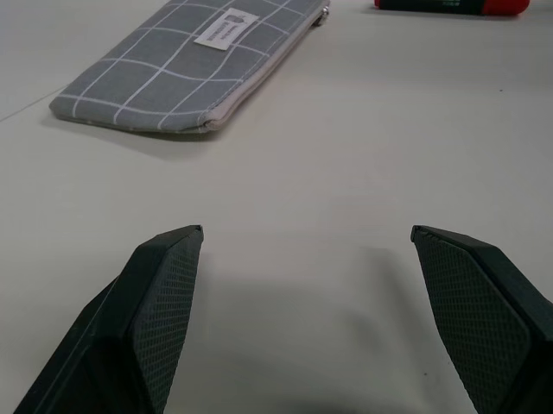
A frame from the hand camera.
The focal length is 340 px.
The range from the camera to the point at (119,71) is 22.5cm.
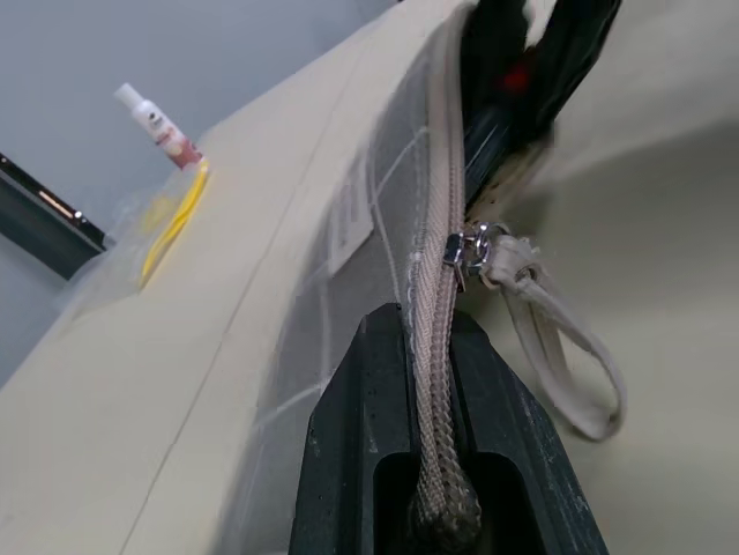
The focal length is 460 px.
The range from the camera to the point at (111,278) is 53.2cm.
